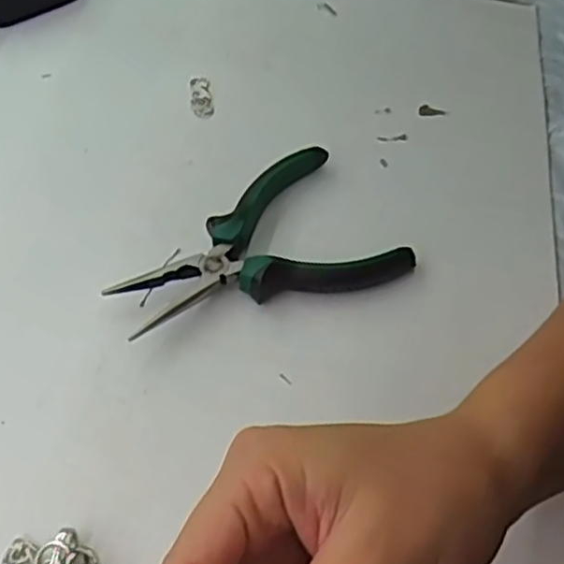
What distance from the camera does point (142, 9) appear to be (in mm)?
505

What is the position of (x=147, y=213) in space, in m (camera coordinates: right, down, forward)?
(-0.080, -0.040, 0.409)

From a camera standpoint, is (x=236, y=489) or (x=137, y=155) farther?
(x=137, y=155)

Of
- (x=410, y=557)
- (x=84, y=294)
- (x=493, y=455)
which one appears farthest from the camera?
(x=84, y=294)

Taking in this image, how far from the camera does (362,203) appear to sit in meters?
0.419

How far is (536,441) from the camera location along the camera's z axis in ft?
0.753

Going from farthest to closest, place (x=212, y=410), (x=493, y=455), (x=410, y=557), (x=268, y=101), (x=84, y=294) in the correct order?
1. (x=268, y=101)
2. (x=84, y=294)
3. (x=212, y=410)
4. (x=493, y=455)
5. (x=410, y=557)

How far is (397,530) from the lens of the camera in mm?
194

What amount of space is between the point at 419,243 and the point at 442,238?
1.6cm

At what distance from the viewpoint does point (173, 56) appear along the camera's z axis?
1.574 feet

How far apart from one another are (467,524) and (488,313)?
192mm

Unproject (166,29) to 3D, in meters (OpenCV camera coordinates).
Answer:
(-0.082, -0.180, 0.489)

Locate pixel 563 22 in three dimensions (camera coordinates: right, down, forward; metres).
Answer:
(0.203, -0.187, 0.509)

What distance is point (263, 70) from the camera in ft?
1.594

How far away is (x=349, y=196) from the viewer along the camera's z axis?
1.375 ft

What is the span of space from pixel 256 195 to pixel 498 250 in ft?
0.468

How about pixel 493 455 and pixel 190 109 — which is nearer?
pixel 493 455

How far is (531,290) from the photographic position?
1.268ft

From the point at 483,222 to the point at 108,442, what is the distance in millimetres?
243

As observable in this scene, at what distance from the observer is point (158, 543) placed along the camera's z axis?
299 millimetres

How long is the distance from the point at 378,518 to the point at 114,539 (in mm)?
151

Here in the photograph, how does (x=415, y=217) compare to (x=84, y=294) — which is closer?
(x=84, y=294)

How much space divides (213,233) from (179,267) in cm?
2.9
